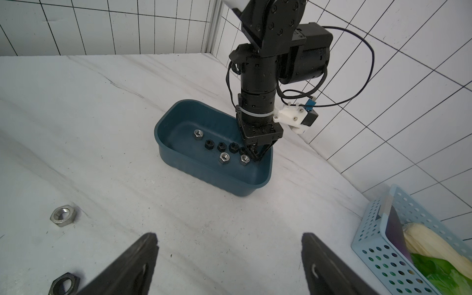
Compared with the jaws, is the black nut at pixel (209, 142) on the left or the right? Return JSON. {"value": "left"}
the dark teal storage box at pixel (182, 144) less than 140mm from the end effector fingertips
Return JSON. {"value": false}
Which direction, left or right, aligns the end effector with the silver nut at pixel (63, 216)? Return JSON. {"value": "left"}
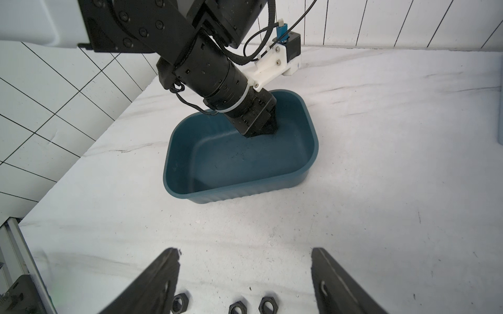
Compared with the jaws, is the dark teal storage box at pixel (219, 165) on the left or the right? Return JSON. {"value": "left"}
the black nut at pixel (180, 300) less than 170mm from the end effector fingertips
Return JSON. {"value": false}
